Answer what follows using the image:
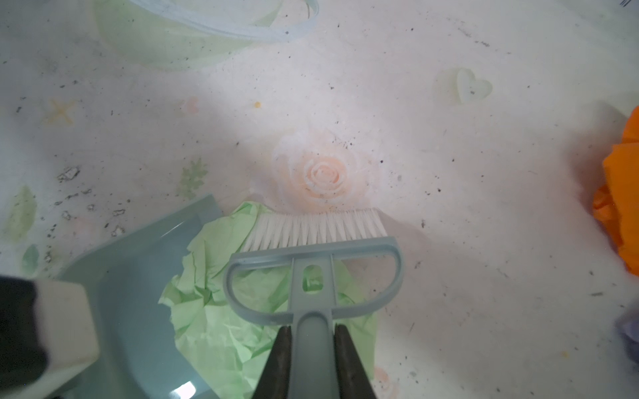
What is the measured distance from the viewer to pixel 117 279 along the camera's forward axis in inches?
6.74

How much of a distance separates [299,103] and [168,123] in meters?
0.118

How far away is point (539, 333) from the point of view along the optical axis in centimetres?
16.3

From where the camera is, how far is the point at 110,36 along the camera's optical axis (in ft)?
0.719

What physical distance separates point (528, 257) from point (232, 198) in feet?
0.784

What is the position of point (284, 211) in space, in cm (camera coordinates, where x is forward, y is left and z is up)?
(18.2, 2.4, -0.1)

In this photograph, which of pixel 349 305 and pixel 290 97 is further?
pixel 290 97

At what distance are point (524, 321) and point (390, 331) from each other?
0.327ft

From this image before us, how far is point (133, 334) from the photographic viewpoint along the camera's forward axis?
163 millimetres

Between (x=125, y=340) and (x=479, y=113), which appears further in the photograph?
(x=479, y=113)

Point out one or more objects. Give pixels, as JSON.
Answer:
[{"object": "hand brush", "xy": [313, 248]}]

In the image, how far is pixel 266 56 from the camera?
8.40 inches

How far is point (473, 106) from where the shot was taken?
20.1 cm

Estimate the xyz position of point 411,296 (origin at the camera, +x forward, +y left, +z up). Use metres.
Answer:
(0.169, -0.074, -0.060)

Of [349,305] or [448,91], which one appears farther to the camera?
[448,91]

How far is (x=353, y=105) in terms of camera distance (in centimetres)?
20.2

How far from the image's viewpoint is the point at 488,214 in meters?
0.181

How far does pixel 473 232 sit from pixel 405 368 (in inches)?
4.34
